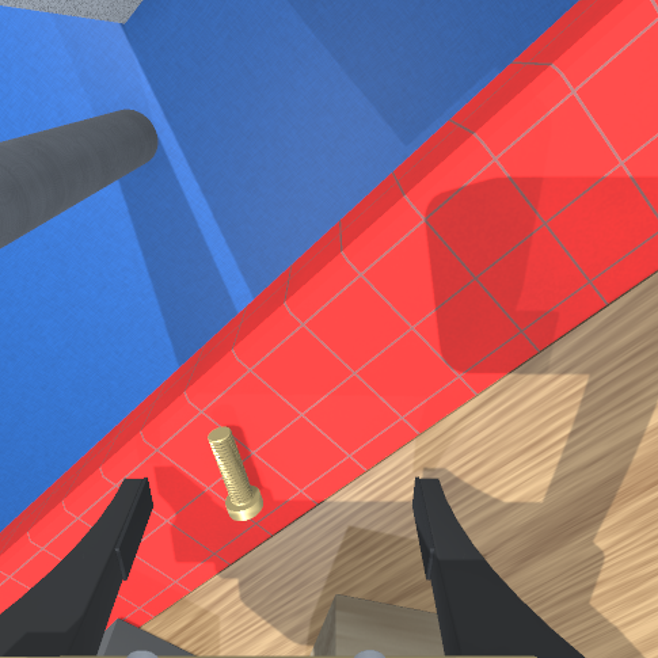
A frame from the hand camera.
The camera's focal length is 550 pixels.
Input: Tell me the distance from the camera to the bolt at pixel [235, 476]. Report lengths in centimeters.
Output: 13.4 cm
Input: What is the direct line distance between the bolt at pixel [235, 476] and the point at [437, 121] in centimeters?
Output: 89.9 cm
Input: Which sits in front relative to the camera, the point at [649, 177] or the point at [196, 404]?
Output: the point at [649, 177]
